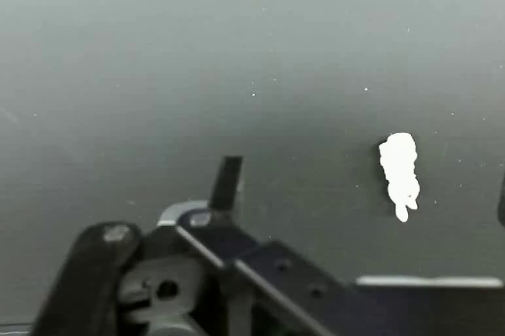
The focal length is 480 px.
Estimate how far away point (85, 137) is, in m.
0.528
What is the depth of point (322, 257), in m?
0.583
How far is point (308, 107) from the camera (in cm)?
52.2
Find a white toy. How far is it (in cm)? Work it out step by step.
Location: (400, 173)
Opposite edges: (396, 133), (403, 222)
Size in pixels = sqrt((403 - 396)**2 + (222 - 133)**2) = 89 px
Real size ~ 10.2 cm
Depth = focal length * real size / size in pixels = 480 * 10.2 / 89 = 55.0 cm
